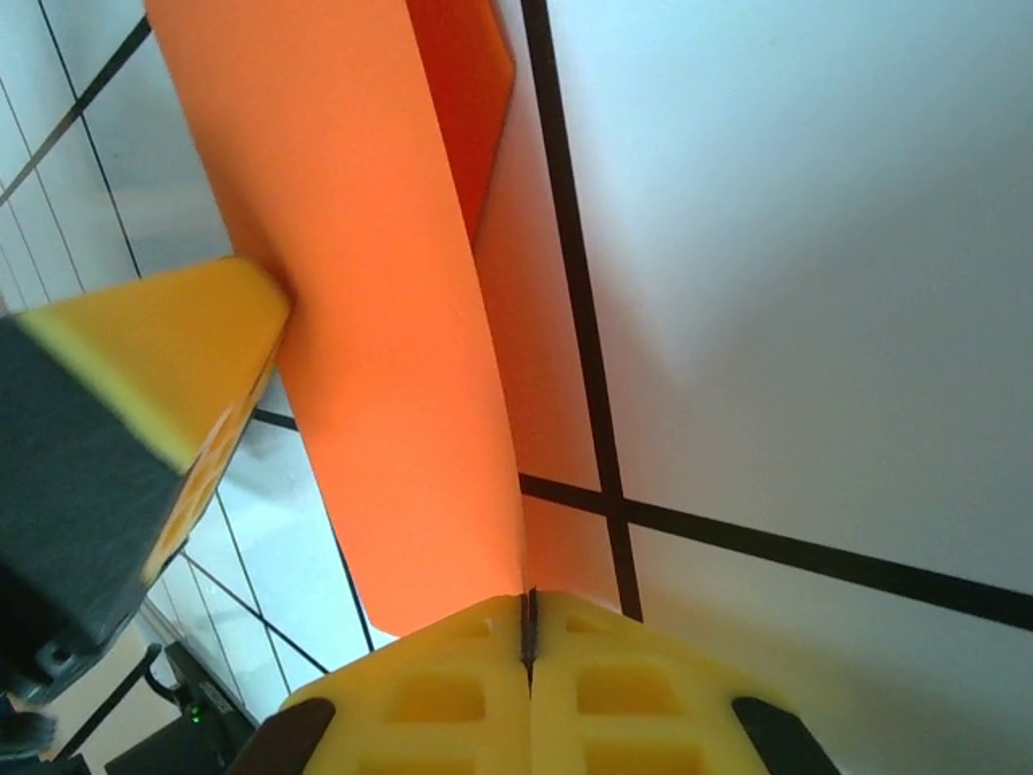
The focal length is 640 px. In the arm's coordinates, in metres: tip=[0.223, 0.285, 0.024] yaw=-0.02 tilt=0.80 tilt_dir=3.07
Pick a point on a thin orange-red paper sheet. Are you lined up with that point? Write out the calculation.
Thin orange-red paper sheet: pixel (307, 96)
Going straight down, the gripper lands at: (593, 581)
Offset right in the image: about -0.053 m
Offset up in the image: about 0.072 m
Image right, in the arm's axes = (cos(yaw), sin(yaw)) = (cos(-0.02), sin(-0.02)) = (1.000, -0.020)
Image up, in the arm's axes = (-sin(yaw), cos(yaw)) = (0.020, 1.000)
Move = offset right * image right + offset up * image up = -0.053 * (1.000, -0.020) + 0.072 * (0.020, 1.000) = (-0.052, 0.073) m
Target = tip + move = (0.223, 0.285) + (-0.052, 0.073) = (0.171, 0.358) m
Length of the move = sqrt((-0.052)^2 + 0.073^2) = 0.090 m
Lined up (within 0.02 m)? 0.090 >= 0.02, so no
